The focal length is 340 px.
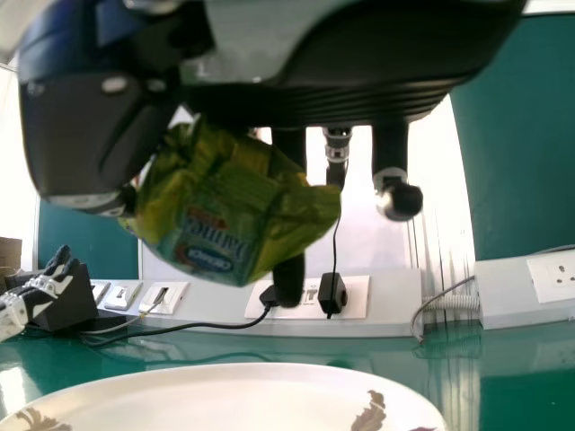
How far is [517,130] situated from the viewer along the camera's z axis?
1.758 ft

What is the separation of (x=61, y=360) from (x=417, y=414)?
489mm

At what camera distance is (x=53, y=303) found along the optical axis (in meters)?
0.52

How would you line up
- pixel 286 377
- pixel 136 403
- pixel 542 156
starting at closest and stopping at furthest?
pixel 136 403, pixel 286 377, pixel 542 156

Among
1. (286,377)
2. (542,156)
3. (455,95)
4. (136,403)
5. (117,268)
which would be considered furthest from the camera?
(117,268)

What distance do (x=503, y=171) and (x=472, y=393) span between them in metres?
0.43

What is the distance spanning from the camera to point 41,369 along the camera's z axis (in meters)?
0.35

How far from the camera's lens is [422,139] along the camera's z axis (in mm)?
613

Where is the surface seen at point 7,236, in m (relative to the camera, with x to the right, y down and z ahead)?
(-1.398, 0.095, 1.206)

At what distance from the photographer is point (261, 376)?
322 millimetres

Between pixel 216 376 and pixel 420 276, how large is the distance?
38.0 cm

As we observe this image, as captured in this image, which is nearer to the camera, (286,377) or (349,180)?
(286,377)

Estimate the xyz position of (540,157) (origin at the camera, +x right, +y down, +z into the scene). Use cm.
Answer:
(41.7, -10.5, 51.5)

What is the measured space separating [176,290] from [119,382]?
0.50 metres

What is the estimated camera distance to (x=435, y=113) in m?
0.60

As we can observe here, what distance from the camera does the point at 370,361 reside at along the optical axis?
0.40m

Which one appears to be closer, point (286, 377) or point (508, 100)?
point (286, 377)

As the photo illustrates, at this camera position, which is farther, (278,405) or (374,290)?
(374,290)

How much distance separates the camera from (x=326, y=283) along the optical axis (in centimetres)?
53.6

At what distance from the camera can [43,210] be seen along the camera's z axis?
117.9 centimetres

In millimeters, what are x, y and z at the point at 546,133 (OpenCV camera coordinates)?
(434, -150, 511)

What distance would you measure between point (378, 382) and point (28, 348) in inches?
22.43

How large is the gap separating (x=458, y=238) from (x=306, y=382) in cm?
40.1
